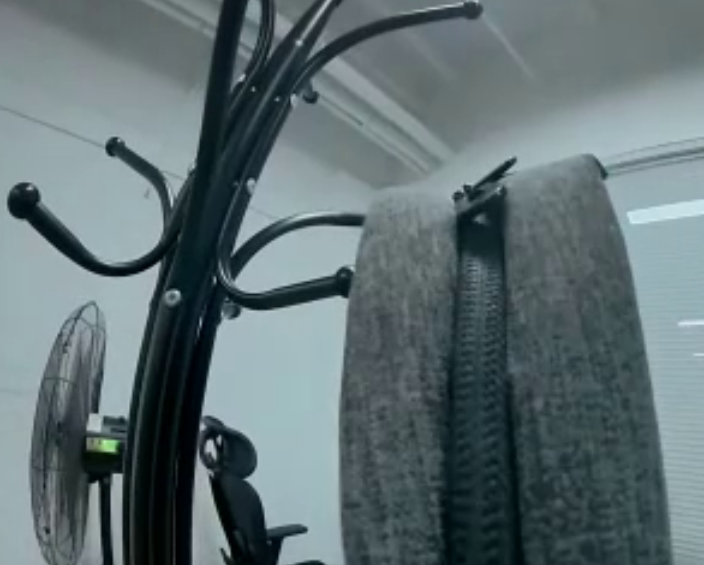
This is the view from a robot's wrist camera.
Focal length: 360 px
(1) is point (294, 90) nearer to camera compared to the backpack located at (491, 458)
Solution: No
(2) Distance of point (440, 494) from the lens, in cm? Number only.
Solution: 6
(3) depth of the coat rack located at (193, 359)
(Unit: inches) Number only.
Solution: 10
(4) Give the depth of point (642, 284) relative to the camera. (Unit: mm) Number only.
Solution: 1000
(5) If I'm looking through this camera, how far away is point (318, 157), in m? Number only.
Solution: 2.33
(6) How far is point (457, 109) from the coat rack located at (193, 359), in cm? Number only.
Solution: 243
